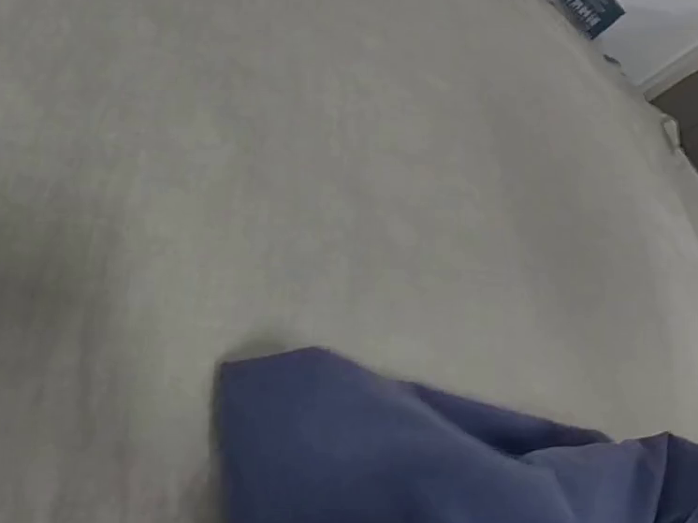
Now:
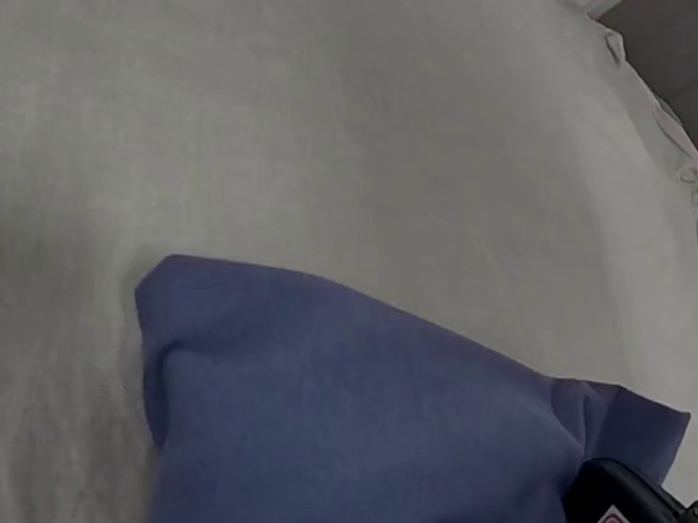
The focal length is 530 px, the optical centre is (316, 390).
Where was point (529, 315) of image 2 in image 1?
[626, 417]
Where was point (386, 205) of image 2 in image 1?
[545, 333]
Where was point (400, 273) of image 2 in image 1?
[556, 390]
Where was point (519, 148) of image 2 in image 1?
[614, 265]
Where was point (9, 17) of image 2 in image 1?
[298, 150]
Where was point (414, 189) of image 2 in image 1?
[558, 317]
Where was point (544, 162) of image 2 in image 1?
[630, 275]
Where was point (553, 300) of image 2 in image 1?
[640, 402]
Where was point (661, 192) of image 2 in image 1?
out of view
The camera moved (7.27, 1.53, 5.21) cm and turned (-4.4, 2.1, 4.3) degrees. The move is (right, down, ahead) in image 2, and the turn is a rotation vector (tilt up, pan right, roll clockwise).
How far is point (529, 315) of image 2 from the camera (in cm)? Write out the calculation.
Match in image 1: (626, 417)
Lens distortion: too large to triangulate
Estimated depth ≈ 23.0 cm
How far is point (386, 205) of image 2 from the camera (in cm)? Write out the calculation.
Match in image 1: (545, 333)
Lens distortion: too large to triangulate
Estimated depth ≈ 18.9 cm
